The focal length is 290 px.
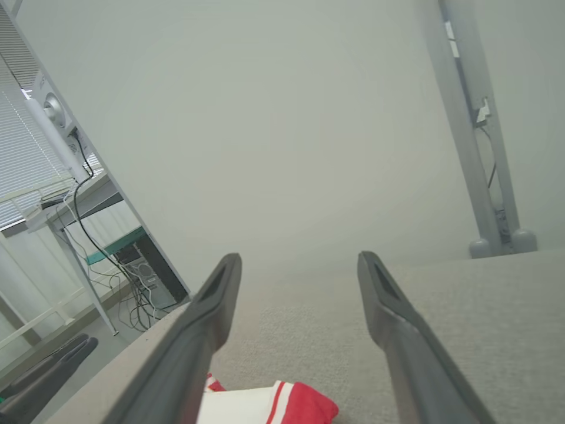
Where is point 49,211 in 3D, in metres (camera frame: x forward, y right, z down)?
(1.326, -1.050, -0.003)

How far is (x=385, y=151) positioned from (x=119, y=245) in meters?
1.33

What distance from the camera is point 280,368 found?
0.30 m

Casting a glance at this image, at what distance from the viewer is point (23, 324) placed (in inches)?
69.28

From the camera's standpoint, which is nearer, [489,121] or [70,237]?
[489,121]

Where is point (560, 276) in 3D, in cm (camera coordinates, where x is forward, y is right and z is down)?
(24.3, 25.5, 5.8)

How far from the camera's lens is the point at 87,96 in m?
0.96

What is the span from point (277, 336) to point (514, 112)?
0.52 meters

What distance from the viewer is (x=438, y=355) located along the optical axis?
0.06 m

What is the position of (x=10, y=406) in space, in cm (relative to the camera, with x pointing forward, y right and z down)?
(20.9, -21.1, 15.0)

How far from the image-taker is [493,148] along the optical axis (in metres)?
0.50

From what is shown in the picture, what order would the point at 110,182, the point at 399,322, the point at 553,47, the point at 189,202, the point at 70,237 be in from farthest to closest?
1. the point at 70,237
2. the point at 110,182
3. the point at 189,202
4. the point at 553,47
5. the point at 399,322

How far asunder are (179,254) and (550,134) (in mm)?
1018

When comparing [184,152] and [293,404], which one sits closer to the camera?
[293,404]

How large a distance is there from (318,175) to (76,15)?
2.711 feet

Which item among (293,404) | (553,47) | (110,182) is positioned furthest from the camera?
(110,182)

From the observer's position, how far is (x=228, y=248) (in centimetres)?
91.2

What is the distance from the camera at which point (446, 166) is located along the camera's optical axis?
1.789ft

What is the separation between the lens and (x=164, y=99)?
0.81m

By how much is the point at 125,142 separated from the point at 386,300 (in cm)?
104.7

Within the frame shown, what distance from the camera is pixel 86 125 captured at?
1.01m

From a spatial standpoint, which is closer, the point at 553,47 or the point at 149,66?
the point at 553,47

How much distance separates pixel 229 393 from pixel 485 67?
0.59m
